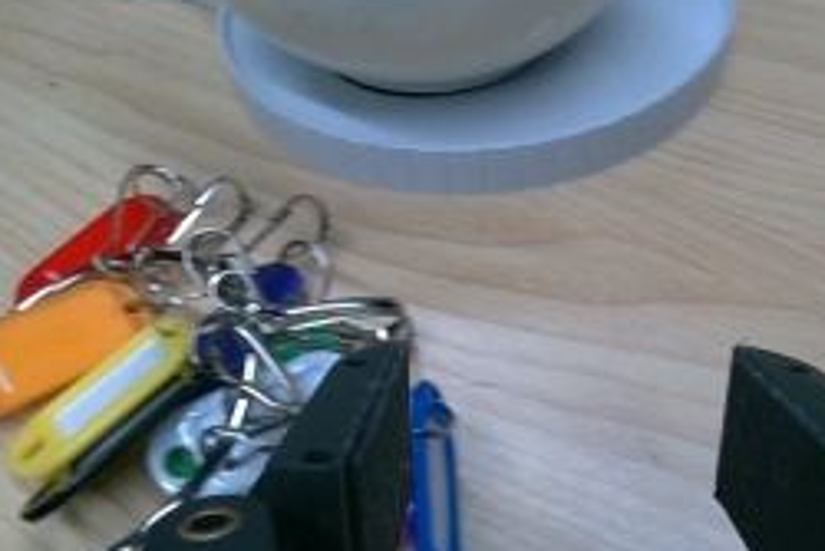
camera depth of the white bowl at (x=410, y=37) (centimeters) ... 16.9
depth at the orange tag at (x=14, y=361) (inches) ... 6.2
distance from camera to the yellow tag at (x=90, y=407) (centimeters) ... 15.0
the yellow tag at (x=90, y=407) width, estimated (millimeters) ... 12
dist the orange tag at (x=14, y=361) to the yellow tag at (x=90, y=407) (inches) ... 1.0
